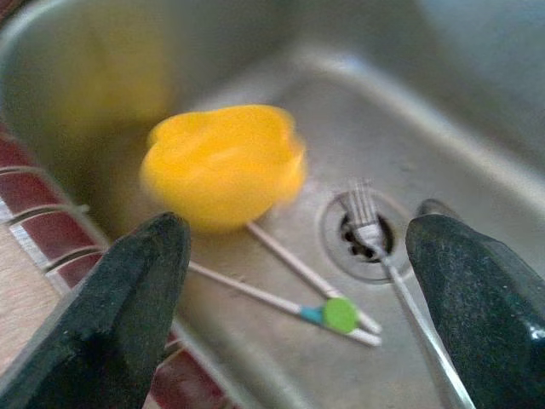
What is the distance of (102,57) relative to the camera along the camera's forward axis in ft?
0.676

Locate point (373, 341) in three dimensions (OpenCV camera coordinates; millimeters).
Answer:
(76, 106, 259)

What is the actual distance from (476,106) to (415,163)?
7.2 centimetres

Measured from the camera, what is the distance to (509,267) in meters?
0.067

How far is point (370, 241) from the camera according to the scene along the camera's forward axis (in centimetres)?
29.5

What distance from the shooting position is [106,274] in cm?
6.6

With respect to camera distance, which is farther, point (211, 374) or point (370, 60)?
point (370, 60)

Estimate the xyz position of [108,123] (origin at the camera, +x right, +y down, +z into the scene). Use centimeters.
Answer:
(-11.4, -5.3, 23.8)

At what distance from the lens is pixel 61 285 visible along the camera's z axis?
0.095m

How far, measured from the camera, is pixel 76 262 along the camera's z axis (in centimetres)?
10.1

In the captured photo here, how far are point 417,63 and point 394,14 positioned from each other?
4.9 centimetres

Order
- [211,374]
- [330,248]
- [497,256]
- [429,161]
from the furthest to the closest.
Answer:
[429,161], [330,248], [211,374], [497,256]

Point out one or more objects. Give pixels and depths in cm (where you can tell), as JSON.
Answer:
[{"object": "yellow bowl", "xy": [222, 163]}, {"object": "fork", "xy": [369, 226], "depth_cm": 30.1}]

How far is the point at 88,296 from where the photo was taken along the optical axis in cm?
6.1

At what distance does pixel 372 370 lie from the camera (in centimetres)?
25.1

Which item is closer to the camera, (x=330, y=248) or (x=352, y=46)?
(x=330, y=248)

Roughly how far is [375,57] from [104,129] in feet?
0.844

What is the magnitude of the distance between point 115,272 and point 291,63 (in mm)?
323
